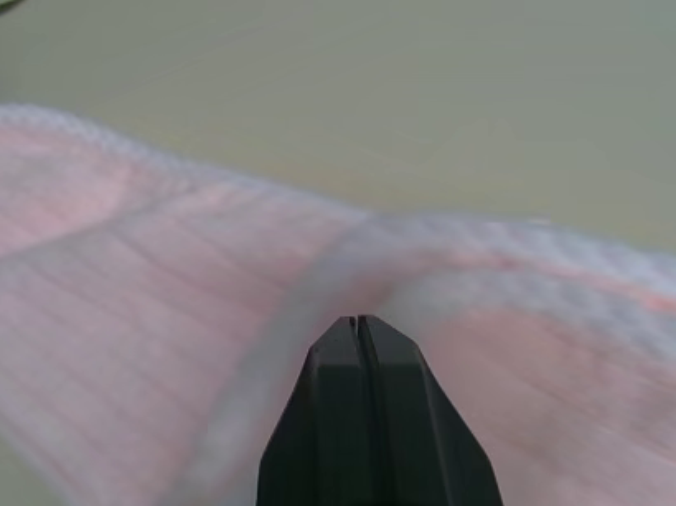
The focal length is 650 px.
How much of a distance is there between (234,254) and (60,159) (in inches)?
3.82

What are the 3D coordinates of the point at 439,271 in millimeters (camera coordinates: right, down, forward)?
(24, 4, 156)

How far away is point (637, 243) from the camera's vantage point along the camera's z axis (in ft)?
0.57

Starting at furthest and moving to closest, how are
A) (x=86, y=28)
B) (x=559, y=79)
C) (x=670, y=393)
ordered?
(x=86, y=28), (x=559, y=79), (x=670, y=393)

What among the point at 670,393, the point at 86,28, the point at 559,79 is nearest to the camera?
the point at 670,393

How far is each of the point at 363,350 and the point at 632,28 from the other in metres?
0.15

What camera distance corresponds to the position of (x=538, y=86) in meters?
0.21

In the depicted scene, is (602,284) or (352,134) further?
(352,134)

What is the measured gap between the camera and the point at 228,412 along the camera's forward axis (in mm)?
179

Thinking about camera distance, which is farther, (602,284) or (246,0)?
(246,0)

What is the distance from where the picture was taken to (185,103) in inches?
10.26

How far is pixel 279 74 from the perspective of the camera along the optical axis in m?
0.25

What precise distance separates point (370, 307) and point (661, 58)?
118 millimetres

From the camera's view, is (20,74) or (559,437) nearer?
(559,437)

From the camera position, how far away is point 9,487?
0.666 feet

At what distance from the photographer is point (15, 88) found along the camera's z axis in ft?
1.01

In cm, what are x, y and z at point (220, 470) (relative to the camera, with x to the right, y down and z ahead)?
(-3.2, 5.9, 17.0)

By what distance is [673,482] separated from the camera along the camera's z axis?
137 mm

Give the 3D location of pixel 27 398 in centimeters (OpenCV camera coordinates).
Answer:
(-10.6, 4.9, 21.3)

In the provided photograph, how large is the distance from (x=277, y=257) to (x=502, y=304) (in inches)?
2.72

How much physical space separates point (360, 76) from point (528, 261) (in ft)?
0.34

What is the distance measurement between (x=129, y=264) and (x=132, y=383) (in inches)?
1.59

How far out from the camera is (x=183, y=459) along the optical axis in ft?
0.59
